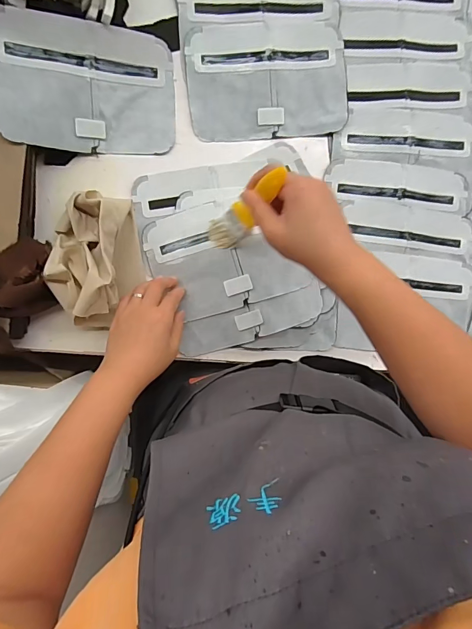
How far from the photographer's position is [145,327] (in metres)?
0.40

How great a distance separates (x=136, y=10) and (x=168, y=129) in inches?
5.38

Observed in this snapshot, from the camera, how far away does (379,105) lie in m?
0.48

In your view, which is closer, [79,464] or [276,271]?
[79,464]

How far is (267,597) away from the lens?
153mm

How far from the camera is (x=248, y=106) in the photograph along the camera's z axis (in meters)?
0.47

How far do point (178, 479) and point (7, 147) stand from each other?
15.15 inches

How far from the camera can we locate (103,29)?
1.370 ft

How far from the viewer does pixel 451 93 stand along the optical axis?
494 millimetres

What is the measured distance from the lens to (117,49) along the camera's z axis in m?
0.43

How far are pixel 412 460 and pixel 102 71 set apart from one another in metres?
0.49

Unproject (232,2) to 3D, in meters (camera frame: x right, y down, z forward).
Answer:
(-0.004, -0.372, 0.456)

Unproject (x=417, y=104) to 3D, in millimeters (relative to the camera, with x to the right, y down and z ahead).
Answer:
(231, -268, 488)

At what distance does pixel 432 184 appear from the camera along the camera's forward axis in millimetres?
500

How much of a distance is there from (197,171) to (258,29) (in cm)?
17.9

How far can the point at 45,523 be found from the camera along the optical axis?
0.984 feet

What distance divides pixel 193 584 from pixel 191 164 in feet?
1.41

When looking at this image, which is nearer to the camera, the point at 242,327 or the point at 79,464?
the point at 79,464

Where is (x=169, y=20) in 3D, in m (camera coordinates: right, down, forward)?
(-0.078, -0.348, 0.452)

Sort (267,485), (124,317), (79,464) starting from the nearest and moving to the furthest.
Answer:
(267,485) < (79,464) < (124,317)

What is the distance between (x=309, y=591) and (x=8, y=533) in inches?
9.74

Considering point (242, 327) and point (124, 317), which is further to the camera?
point (242, 327)

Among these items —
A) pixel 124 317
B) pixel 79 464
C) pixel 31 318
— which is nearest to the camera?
pixel 79 464
